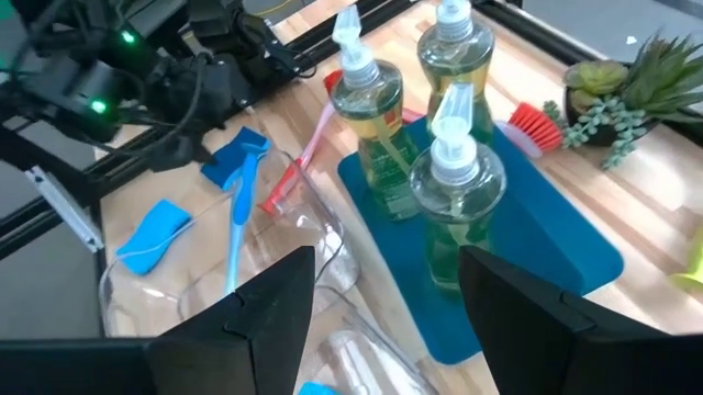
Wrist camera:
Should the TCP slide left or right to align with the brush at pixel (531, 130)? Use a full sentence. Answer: To bring the tool in line with the brush at pixel (531, 130), nudge it right.
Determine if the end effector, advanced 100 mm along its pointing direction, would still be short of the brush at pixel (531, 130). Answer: Yes.
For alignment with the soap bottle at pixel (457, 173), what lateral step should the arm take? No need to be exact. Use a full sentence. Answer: To line the gripper up with the soap bottle at pixel (457, 173), it needs to move 48 mm right.
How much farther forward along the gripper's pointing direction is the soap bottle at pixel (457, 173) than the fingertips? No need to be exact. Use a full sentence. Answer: The along-axis distance from the fingertips to the soap bottle at pixel (457, 173) works out to 106 mm.
